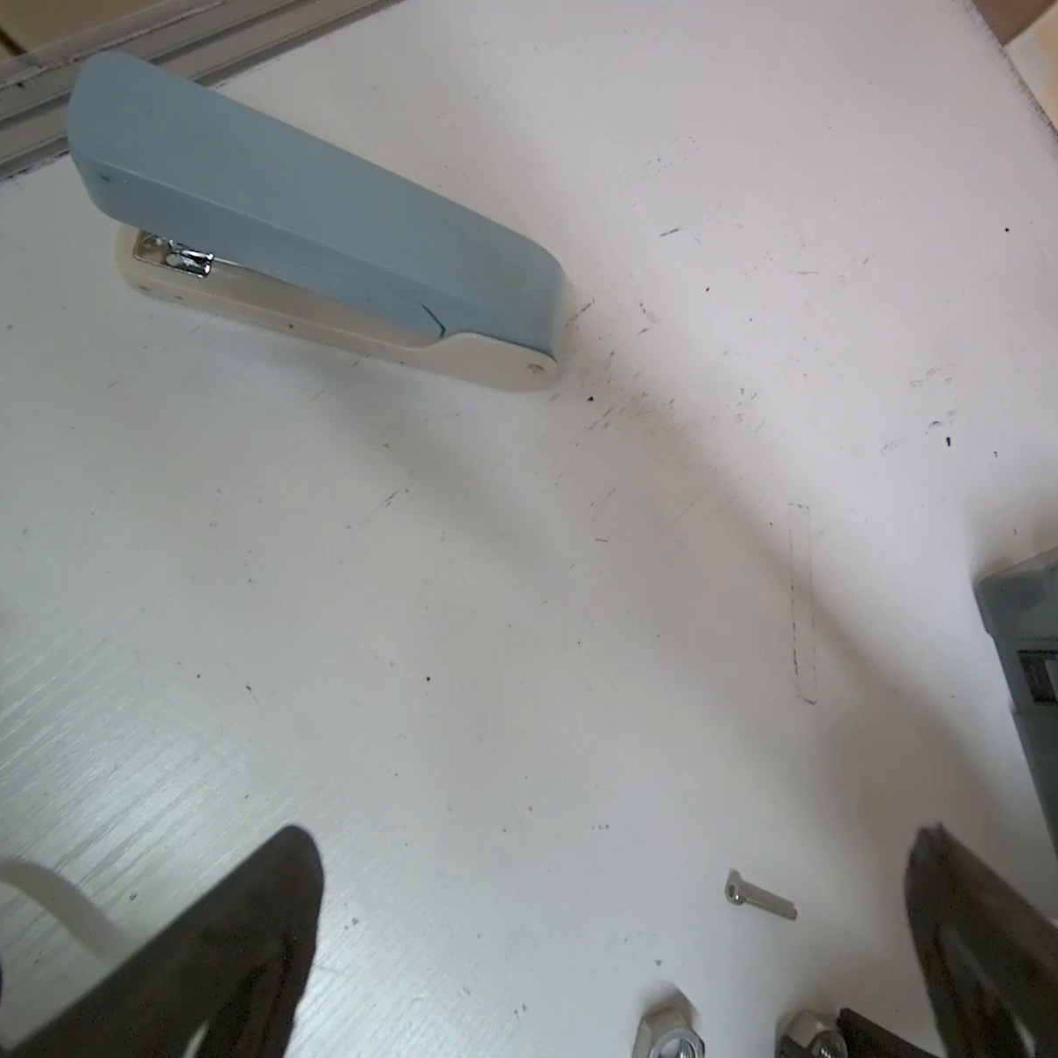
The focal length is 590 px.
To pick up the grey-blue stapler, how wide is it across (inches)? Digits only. 2.7
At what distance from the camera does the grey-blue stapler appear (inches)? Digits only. 6.9
